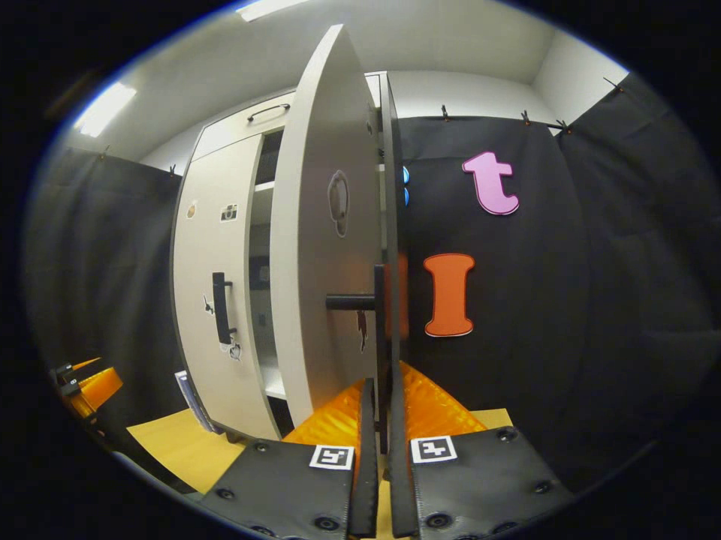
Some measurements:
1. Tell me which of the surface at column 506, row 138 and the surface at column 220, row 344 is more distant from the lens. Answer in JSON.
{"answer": "surface at column 506, row 138"}
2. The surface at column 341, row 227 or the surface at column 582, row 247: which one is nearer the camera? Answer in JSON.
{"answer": "surface at column 341, row 227"}
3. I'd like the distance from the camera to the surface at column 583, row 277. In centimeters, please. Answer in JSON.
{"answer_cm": 60.0}
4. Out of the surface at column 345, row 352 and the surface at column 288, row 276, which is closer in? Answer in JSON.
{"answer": "surface at column 288, row 276"}
